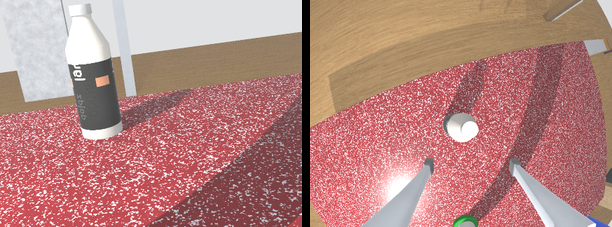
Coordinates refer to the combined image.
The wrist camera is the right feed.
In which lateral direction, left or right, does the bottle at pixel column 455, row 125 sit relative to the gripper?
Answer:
left
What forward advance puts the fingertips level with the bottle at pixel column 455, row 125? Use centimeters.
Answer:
about 13.8 centimeters
